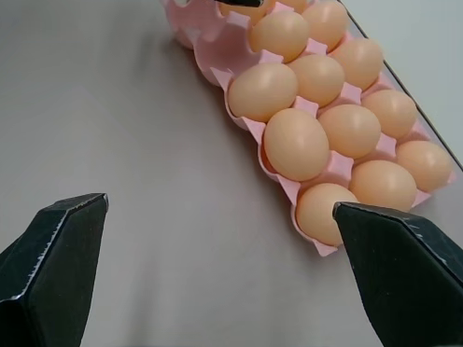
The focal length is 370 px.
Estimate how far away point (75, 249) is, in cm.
7.5
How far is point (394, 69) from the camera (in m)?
0.354
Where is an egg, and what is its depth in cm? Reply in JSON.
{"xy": [295, 139], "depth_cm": 22.9}
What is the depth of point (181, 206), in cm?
24.6
